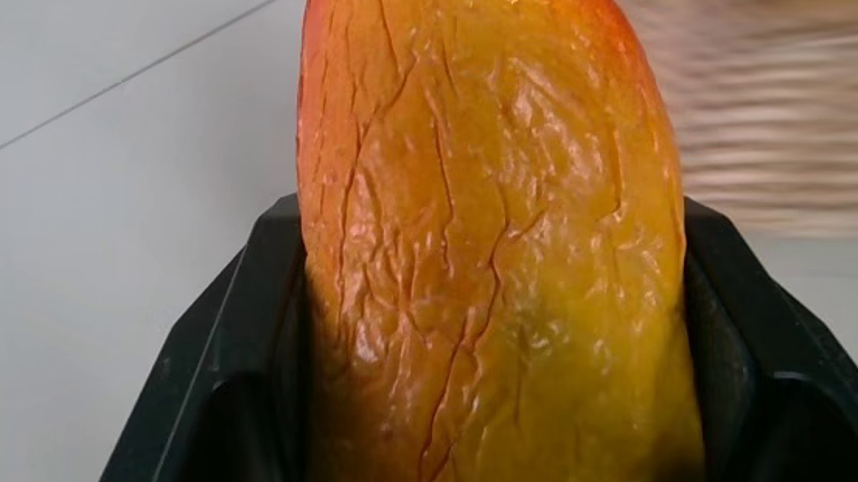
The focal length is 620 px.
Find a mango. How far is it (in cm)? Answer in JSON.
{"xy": [490, 192], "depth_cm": 6.2}
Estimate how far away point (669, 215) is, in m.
0.067
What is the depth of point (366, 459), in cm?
6.2
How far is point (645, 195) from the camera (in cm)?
6.6
